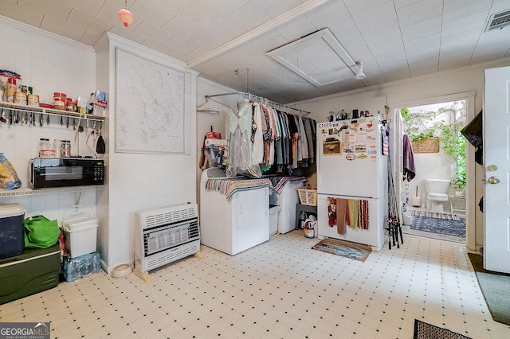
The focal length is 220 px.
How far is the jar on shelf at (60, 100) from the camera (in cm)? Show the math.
Edges: (59, 92), (59, 109)
Actual size ≈ 17.1 cm
Size in the image = 109 − 92 = 17 px
Distance = focal length × actual size / size in the image = 220 × 17.1 / 17 = 221.3 cm
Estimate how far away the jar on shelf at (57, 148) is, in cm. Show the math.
Edges: (57, 139), (57, 157)
Actual size ≈ 18.6 cm
Size in the image = 157 − 139 = 18 px
Distance = focal length × actual size / size in the image = 220 × 18.6 / 18 = 227.3 cm
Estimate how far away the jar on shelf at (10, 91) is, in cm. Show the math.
Edges: (12, 77), (10, 102)
Actual size ≈ 21.9 cm
Size in the image = √((12 − 10)² + (102 − 77)²) = 25 px
Distance = focal length × actual size / size in the image = 220 × 21.9 / 25 = 192.7 cm
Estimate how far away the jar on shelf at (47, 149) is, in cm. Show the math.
Edges: (46, 138), (46, 157)
Actual size ≈ 18.9 cm
Size in the image = 157 − 138 = 19 px
Distance = focal length × actual size / size in the image = 220 × 18.9 / 19 = 218.8 cm
